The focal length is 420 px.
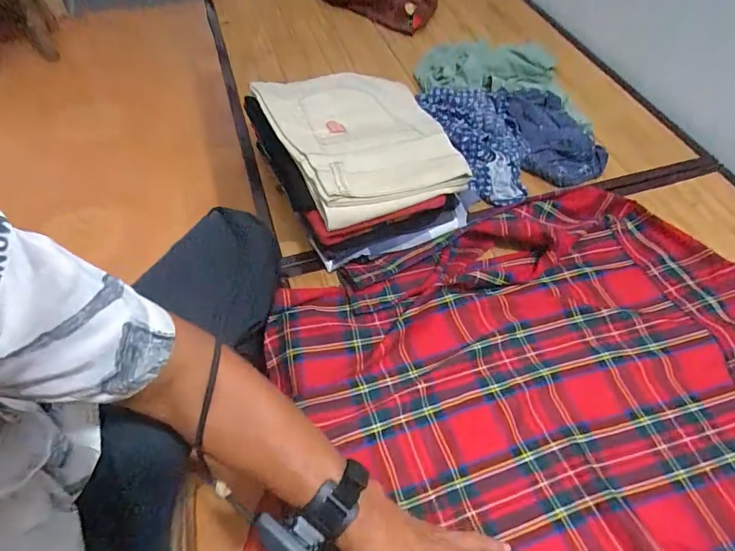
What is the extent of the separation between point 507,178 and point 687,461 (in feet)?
1.511

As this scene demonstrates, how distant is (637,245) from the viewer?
2.095 ft

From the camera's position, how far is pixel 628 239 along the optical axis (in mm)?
642

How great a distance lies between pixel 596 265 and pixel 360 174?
370 mm

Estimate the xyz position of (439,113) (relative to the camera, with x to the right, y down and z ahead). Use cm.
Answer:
(14.1, -31.8, 82.5)

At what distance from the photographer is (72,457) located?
0.379 m

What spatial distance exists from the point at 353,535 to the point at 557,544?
22.4 centimetres

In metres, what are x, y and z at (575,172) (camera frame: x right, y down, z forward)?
(0.357, -0.176, 0.724)

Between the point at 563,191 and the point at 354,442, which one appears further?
the point at 563,191

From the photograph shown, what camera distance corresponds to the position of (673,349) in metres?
0.536

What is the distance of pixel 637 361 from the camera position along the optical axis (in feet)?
1.737

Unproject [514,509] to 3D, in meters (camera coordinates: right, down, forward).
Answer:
(0.153, 0.242, 0.436)

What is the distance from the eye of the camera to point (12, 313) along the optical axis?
229 mm

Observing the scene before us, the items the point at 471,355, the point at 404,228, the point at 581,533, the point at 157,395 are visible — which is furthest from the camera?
the point at 404,228

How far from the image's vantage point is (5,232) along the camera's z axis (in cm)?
23.4

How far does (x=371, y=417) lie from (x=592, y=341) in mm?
309

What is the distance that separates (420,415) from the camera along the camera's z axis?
484mm

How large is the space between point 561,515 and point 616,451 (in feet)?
0.329

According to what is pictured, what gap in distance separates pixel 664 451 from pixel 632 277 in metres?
0.240

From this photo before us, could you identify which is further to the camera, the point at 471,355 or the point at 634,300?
the point at 634,300

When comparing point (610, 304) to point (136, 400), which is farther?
point (610, 304)

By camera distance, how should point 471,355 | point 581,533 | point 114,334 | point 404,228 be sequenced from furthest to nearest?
point 404,228, point 471,355, point 581,533, point 114,334

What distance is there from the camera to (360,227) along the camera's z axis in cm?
55.5
